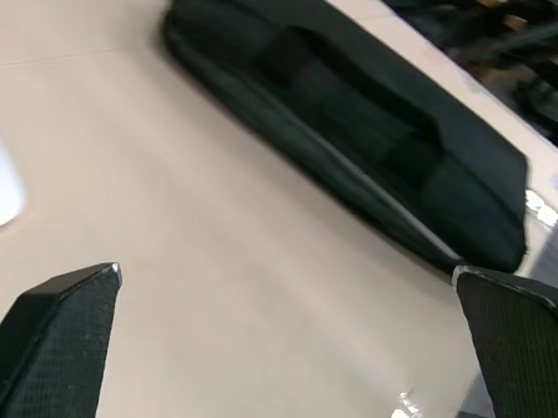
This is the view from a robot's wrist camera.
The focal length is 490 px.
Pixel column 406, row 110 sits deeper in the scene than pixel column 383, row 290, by 2.8 inches.
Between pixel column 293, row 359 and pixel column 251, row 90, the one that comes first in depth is pixel column 293, row 359.
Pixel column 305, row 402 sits 10.3 inches from the camera.
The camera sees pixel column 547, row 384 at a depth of 2.9 inches.
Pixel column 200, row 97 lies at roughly 16.7 inches from the camera.
